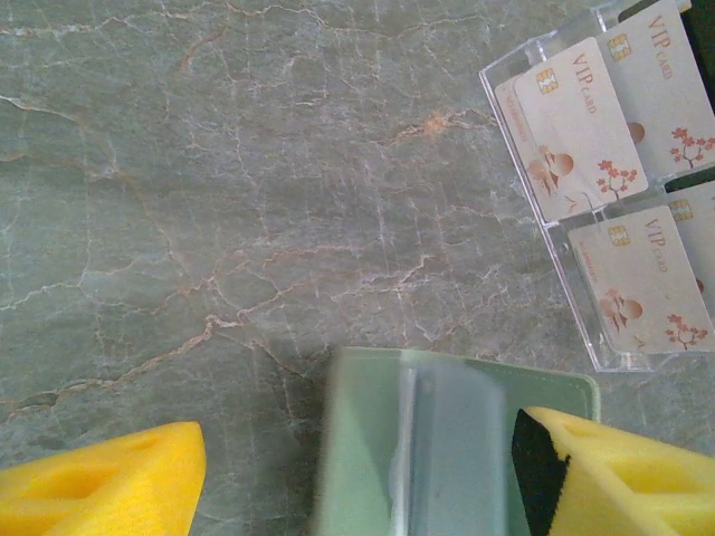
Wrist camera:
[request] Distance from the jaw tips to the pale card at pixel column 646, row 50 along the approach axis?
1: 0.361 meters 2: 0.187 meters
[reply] 2: 0.187 meters
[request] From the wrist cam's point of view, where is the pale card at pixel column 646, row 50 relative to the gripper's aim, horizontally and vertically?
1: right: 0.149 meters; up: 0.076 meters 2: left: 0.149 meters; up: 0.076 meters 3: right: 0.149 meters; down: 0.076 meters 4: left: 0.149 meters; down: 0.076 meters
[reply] 1: right: 0.149 meters; up: 0.076 meters
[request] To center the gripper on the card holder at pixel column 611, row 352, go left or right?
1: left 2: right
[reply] 2: right
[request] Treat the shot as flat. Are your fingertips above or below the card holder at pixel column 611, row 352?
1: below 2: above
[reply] 1: below
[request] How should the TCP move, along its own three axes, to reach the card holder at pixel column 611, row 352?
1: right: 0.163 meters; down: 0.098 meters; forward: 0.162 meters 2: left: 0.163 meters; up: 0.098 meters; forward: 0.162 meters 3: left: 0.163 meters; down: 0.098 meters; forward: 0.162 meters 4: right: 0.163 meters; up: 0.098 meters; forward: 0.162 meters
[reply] 1: right: 0.163 meters; down: 0.098 meters; forward: 0.162 meters
